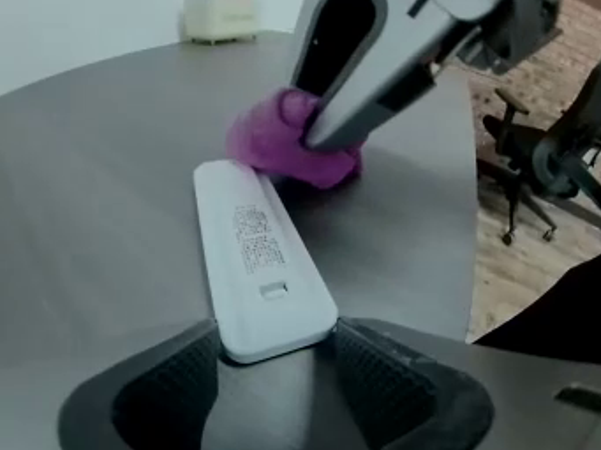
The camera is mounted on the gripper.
What's the minimum gripper opening that fits around the white remote control? Answer: 41 millimeters.
